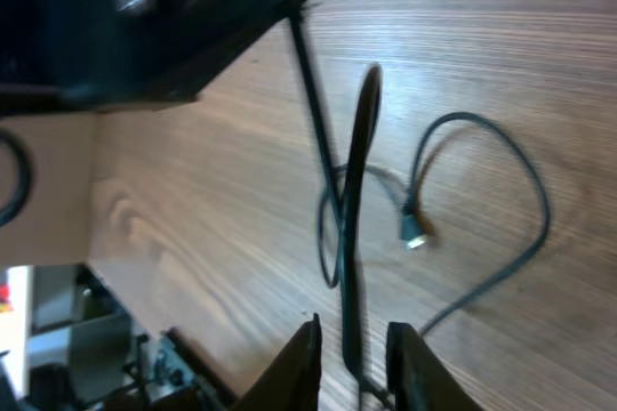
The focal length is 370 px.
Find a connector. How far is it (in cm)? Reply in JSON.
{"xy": [414, 235], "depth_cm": 32.6}
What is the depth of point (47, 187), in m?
0.744
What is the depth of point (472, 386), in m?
0.302
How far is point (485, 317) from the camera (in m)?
0.293
